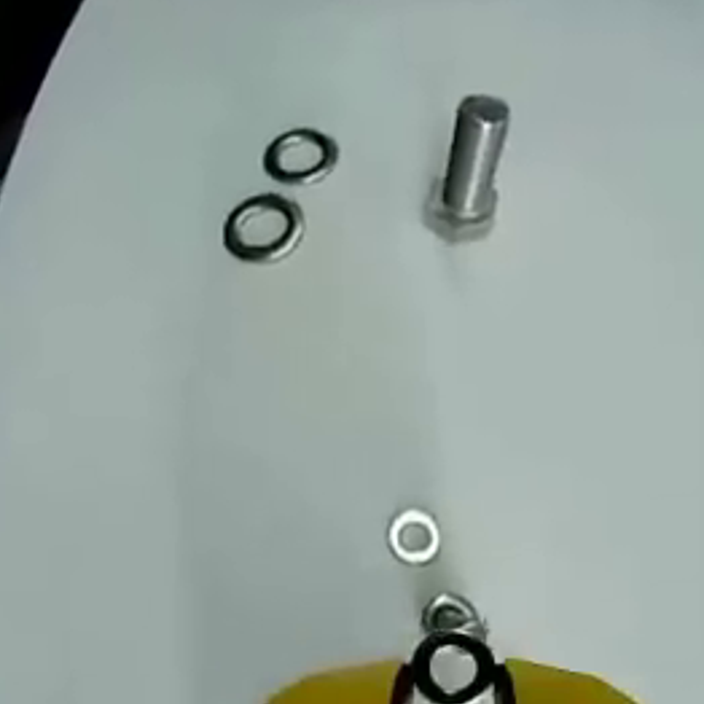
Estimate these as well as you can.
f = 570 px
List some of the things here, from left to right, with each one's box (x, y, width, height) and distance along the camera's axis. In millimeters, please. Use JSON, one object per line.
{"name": "silver metal bolt", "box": [422, 591, 67, 49], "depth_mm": 191}
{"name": "silver metal bolt", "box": [427, 94, 84, 148], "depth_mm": 223}

